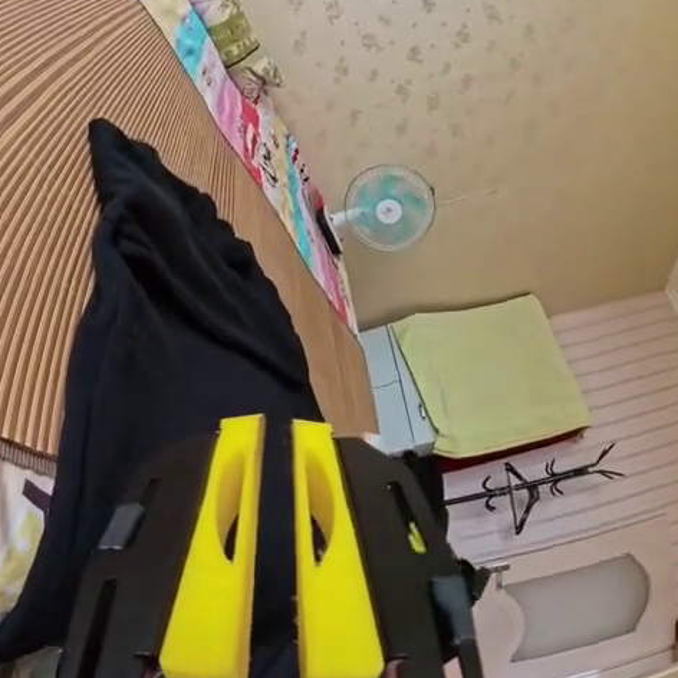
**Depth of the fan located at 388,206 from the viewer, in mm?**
Maybe 1534 mm.

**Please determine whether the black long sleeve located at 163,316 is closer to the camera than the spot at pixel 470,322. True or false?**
true

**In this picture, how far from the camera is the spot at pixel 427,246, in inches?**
Looks like 81.0 in.

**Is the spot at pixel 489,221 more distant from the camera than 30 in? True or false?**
true

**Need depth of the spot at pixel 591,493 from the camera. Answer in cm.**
Estimated at 191.8 cm.

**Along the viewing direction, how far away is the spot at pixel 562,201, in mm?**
Maybe 1878 mm.

